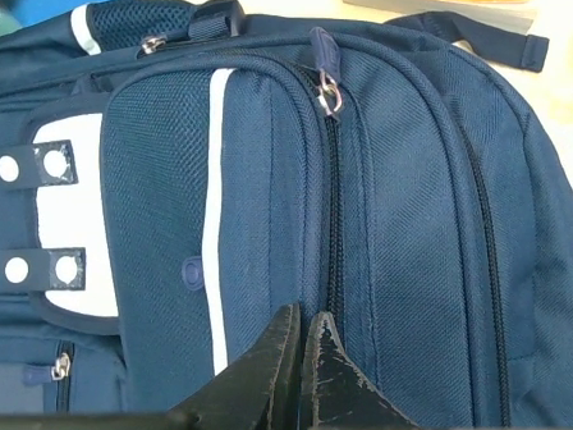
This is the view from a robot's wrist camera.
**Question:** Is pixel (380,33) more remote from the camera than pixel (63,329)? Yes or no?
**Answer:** no

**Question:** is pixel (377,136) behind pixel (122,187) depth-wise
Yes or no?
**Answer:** no

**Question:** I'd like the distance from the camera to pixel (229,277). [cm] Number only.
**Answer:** 17.4

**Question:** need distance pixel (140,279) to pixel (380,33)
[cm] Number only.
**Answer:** 14.0

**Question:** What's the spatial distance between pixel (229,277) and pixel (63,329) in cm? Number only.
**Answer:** 23.3

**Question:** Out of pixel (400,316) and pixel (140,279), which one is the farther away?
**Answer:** pixel (140,279)

